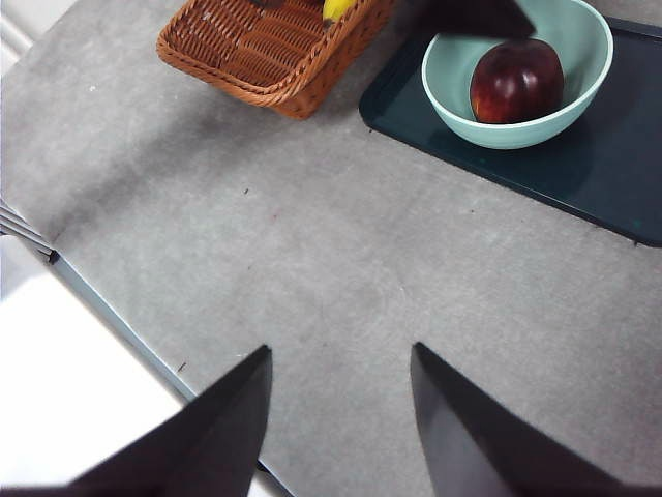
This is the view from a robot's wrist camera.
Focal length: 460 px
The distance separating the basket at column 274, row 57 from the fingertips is 41.5cm.
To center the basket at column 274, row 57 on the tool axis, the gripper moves 6.5cm left and 8.0cm up.
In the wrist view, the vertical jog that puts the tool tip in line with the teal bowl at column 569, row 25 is 9.8cm up.
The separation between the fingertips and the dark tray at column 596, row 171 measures 27.4cm.
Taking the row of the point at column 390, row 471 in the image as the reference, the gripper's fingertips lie above it.
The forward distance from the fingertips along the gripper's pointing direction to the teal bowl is 25.4cm.
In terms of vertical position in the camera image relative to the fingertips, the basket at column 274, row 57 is further up.
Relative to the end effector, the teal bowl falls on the right.
